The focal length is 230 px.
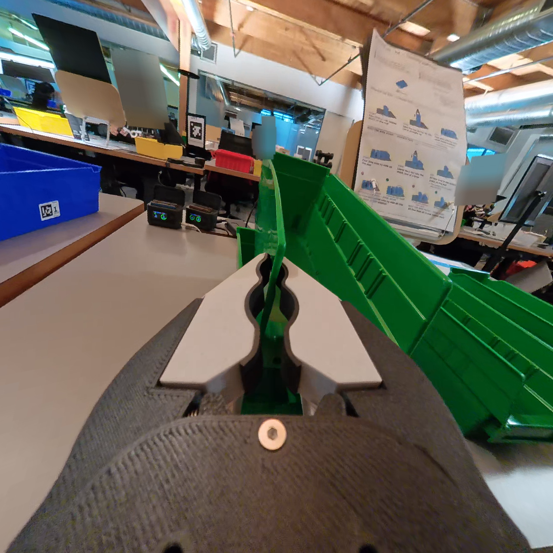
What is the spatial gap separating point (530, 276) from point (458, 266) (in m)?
2.81

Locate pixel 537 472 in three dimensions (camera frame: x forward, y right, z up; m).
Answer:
(0.238, 0.268, -0.202)

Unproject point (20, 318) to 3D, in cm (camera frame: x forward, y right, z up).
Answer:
(25.8, -28.4, -4.7)

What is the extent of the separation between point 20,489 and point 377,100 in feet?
2.51

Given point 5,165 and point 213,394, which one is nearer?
point 213,394

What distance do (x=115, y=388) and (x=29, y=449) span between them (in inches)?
7.58

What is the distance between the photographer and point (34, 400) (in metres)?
0.19

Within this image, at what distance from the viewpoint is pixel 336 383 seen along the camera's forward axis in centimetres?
6.4

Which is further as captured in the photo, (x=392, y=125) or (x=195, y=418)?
(x=392, y=125)

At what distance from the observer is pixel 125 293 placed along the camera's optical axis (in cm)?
33.4

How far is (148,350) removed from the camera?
0.07 meters

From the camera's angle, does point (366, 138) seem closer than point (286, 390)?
No

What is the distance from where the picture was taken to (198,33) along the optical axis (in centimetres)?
453.4

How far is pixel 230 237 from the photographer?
2.058 ft

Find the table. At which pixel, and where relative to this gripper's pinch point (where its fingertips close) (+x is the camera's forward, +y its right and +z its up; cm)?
(119, 299), offset (16.8, -21.6, -4.6)

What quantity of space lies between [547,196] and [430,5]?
164.20 inches

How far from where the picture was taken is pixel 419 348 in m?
0.33

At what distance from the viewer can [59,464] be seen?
0.16 m
